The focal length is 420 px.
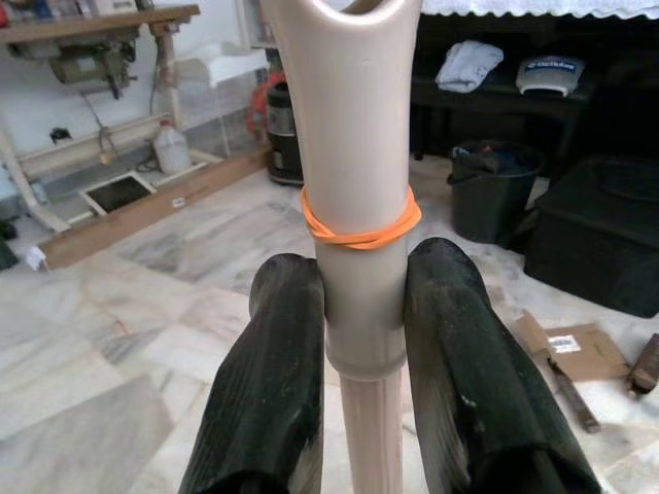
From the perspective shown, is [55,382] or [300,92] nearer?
[300,92]

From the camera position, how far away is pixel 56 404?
987 mm

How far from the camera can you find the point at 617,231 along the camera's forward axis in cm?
100.0

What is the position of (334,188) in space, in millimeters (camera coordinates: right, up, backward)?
(0, 10, -77)

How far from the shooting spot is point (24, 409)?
98.3 cm

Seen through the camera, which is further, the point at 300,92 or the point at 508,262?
the point at 508,262

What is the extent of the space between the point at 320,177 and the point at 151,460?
0.991 meters

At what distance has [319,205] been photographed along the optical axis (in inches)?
3.17

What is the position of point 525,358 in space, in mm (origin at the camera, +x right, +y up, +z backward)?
(31, -18, -68)

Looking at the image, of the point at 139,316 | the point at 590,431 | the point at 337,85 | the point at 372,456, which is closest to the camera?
the point at 337,85

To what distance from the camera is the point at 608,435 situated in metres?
0.848

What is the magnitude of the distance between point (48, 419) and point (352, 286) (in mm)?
1158

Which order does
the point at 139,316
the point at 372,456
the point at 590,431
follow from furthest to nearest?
the point at 139,316 > the point at 590,431 > the point at 372,456

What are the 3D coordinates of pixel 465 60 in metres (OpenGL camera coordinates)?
(0.427, 0.602, -1.369)

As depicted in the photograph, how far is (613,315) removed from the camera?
3.586ft

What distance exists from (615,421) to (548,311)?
31.4cm

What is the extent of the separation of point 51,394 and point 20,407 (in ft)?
0.221

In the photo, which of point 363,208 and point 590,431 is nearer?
point 363,208

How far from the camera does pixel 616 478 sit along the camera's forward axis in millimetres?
788

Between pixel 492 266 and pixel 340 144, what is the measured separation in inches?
51.68

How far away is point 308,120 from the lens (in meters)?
0.072

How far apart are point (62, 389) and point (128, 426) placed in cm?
23.2

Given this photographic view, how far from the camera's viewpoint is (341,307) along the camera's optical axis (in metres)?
0.093
